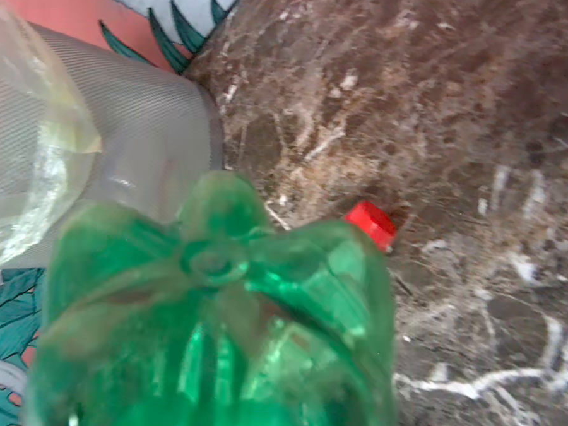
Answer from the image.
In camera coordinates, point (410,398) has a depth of 29.1 centimeters.
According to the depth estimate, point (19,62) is 28.1 centimeters from the camera.
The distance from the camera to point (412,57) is 30.0 centimeters.
